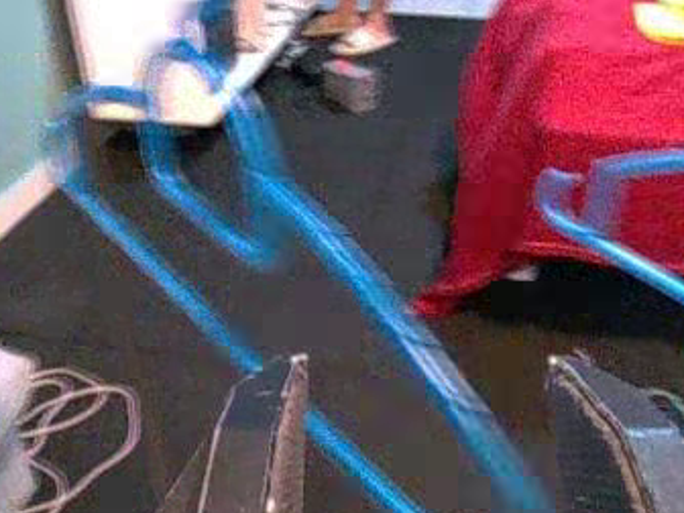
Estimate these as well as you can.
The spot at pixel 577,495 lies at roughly 9.4 centimeters from the camera.
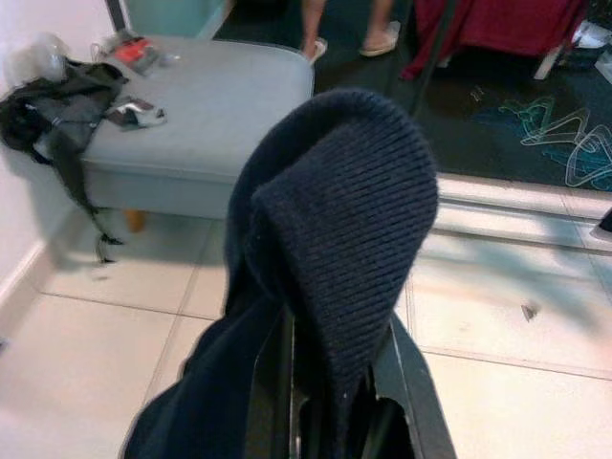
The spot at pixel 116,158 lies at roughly 79.5 centimeters from the camera.
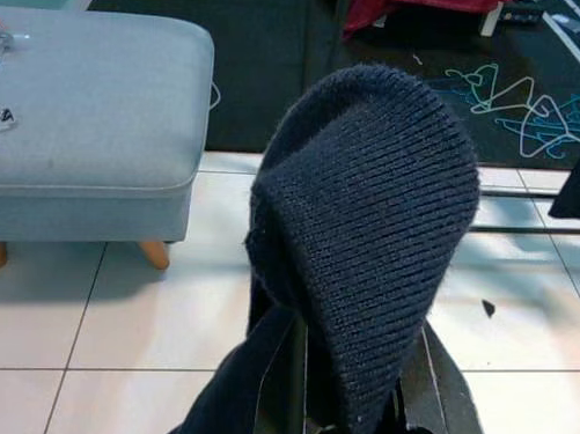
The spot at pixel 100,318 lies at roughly 98.4 centimeters from the camera.
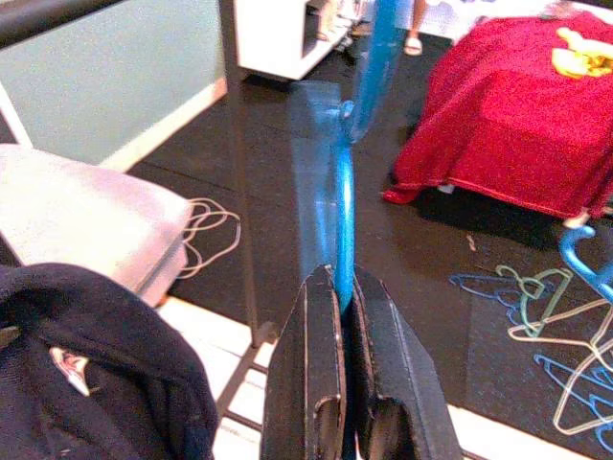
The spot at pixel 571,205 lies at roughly 113.1 centimeters from the camera.
